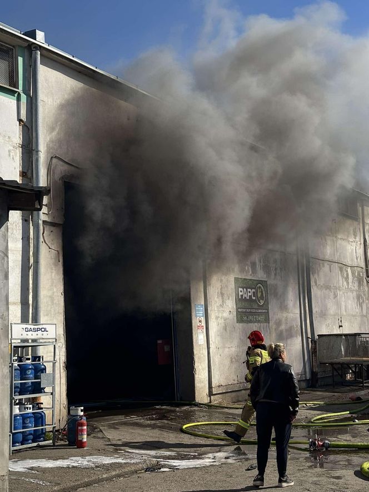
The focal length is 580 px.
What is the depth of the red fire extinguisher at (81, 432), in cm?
792.2
